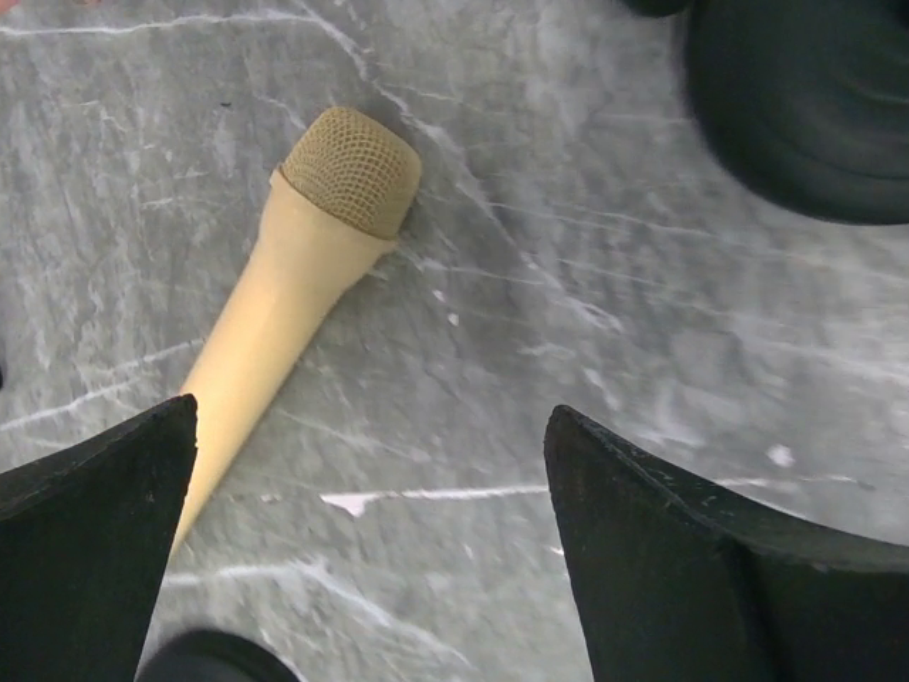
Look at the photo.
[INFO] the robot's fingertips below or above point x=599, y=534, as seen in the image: above
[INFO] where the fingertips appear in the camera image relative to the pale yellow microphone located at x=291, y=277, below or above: below
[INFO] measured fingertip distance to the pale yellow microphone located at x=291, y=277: 8 centimetres
